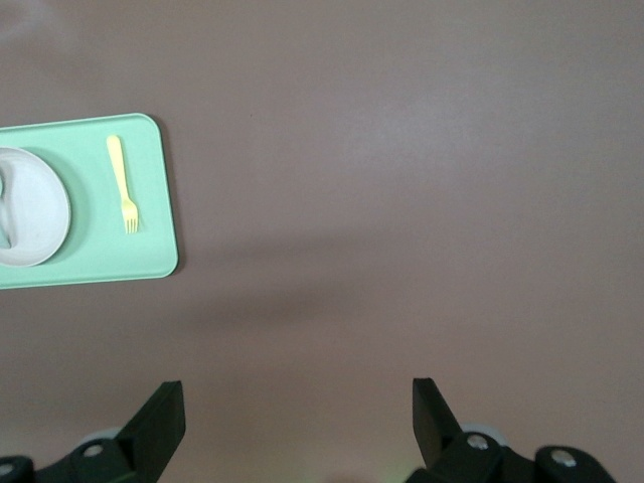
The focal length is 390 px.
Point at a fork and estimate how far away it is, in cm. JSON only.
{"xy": [121, 180], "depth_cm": 63.0}
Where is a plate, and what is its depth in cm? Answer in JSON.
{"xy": [35, 207], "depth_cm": 64.7}
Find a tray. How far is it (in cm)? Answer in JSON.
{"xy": [101, 258], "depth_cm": 65.6}
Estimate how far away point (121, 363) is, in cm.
68.9
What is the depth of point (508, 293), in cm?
61.8
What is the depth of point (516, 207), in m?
0.59
